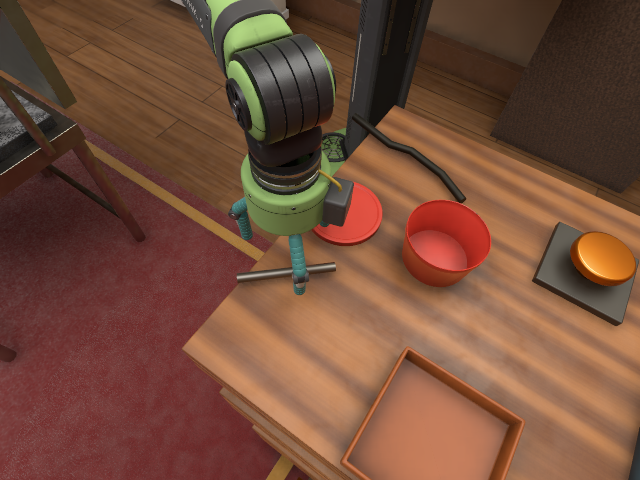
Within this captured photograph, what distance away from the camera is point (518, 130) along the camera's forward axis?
5.423 feet

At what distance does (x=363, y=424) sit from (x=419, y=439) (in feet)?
0.213

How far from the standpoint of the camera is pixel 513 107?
1595 mm

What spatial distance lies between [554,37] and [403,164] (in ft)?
3.796

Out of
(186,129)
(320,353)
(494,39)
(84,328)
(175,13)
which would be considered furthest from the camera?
(175,13)

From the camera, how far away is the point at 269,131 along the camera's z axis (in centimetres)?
27.2

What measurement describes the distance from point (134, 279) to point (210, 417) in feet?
1.699

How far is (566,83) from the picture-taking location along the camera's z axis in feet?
4.663

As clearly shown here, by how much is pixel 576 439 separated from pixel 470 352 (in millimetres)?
127

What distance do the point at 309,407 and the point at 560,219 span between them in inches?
16.65

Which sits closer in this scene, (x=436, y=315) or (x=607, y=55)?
(x=436, y=315)

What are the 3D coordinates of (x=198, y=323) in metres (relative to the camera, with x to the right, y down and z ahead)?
(-0.378, 0.260, 1.230)

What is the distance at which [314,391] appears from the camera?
41.9 centimetres

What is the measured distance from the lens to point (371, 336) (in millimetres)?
453

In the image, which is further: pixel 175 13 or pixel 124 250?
pixel 175 13

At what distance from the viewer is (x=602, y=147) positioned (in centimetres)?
150.8

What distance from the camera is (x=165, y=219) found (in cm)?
142.8

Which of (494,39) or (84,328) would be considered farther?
(494,39)

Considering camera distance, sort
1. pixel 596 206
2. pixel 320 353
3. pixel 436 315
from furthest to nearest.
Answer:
pixel 596 206 > pixel 436 315 > pixel 320 353

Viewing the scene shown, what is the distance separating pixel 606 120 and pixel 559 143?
0.595 ft

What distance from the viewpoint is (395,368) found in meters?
0.403

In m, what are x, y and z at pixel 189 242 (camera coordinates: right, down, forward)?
(-0.456, 0.009, 1.381)

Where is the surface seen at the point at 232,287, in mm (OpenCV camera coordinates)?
(-287, 156, 1297)
